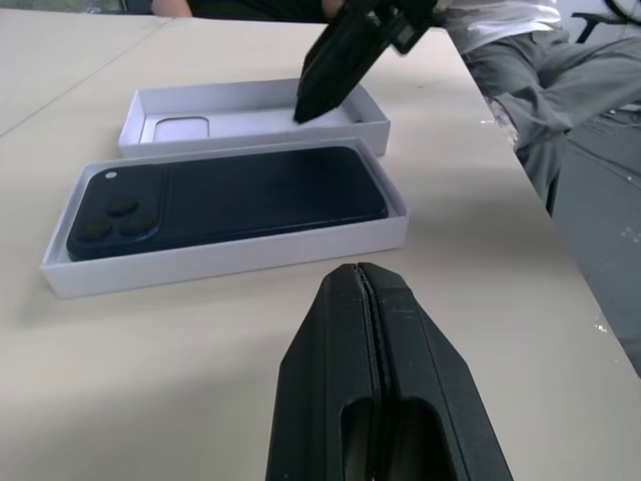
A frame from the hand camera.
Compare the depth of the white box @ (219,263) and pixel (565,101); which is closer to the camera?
The white box @ (219,263)
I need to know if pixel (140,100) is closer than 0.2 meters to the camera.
No
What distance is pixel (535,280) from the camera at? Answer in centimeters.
20.0 centimeters
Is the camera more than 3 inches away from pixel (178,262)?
Yes
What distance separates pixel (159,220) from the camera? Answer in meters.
0.193 meters
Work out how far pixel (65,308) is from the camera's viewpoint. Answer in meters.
0.177 meters
